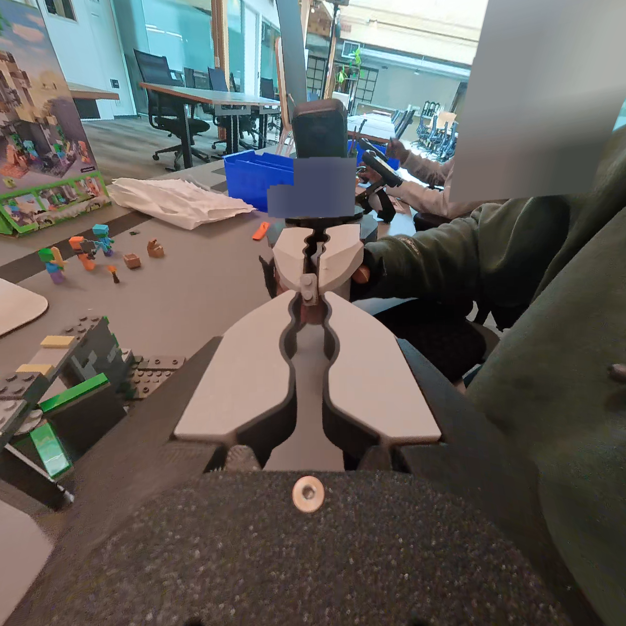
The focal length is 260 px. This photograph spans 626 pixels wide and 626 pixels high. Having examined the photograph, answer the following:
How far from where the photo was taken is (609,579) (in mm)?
134

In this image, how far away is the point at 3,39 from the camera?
345 millimetres

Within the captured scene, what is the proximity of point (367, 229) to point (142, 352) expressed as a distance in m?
0.258

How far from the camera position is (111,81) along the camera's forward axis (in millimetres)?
4415

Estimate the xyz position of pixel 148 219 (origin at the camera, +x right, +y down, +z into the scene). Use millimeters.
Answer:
(-322, -183, 514)

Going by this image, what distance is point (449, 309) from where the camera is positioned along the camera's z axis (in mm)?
409

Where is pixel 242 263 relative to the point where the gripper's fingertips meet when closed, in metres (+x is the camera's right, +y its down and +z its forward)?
(-0.120, -0.075, 0.305)

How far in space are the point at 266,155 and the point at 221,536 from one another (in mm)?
849

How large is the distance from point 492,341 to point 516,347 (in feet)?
0.755

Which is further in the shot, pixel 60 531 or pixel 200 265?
pixel 200 265

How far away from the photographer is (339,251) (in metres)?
0.165

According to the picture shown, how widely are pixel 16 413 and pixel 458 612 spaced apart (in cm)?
20.6

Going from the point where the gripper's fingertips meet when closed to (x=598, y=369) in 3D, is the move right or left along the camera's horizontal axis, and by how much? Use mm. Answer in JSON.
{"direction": "right", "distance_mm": 189}

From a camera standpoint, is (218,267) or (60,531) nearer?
(60,531)

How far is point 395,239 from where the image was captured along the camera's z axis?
1.111 ft

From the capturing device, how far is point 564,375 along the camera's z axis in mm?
191

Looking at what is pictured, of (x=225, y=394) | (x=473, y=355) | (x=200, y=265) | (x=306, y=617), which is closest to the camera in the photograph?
(x=306, y=617)

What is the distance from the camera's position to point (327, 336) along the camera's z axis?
0.099 m

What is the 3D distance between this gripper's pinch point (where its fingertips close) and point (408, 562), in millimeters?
114

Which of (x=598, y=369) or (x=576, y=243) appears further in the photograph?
(x=576, y=243)

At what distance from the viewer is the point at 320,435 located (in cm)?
24.2

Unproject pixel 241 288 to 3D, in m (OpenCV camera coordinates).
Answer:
(-0.108, -0.037, 0.394)

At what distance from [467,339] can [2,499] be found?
445 mm

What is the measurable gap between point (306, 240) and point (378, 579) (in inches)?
7.25

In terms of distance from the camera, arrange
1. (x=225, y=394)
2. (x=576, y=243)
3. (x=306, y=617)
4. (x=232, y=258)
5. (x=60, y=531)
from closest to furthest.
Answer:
(x=306, y=617), (x=225, y=394), (x=60, y=531), (x=576, y=243), (x=232, y=258)

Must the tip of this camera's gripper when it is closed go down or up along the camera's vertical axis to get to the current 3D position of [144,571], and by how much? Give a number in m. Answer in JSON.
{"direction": "down", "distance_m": 0.048}

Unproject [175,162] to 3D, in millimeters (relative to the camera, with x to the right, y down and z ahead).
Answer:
(-1662, -1824, 3176)
